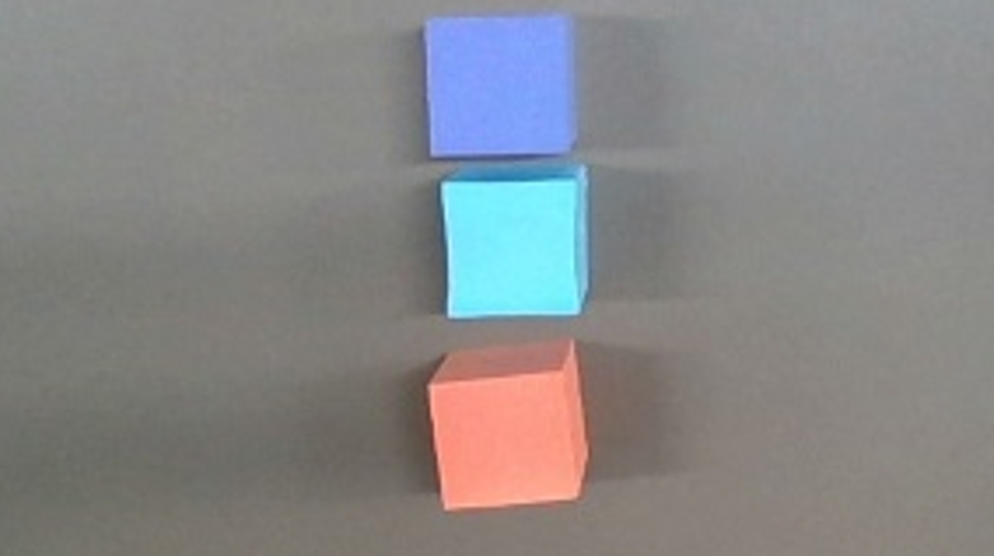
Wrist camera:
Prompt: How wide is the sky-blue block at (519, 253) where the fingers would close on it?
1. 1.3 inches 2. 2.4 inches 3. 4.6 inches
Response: 2. 2.4 inches

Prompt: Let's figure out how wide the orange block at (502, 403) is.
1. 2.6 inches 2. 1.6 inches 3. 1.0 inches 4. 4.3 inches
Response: 1. 2.6 inches

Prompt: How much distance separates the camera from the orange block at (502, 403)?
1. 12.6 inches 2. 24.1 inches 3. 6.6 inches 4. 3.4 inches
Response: 2. 24.1 inches

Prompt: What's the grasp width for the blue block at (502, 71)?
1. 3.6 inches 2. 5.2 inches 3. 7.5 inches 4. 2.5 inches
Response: 4. 2.5 inches

